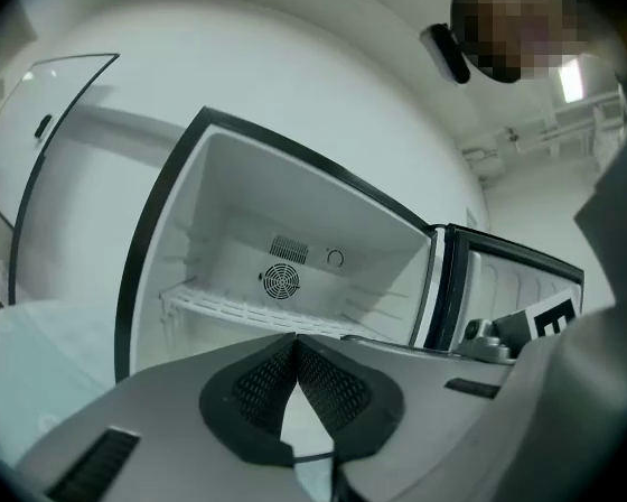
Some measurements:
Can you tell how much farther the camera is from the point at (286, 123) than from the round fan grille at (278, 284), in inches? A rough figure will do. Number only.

4

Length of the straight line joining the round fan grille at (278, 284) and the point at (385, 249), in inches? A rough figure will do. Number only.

9

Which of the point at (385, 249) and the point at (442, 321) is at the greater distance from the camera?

point at (385, 249)

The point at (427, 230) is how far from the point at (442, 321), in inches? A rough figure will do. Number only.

6

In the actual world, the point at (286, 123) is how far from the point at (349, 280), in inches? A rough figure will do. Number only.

20

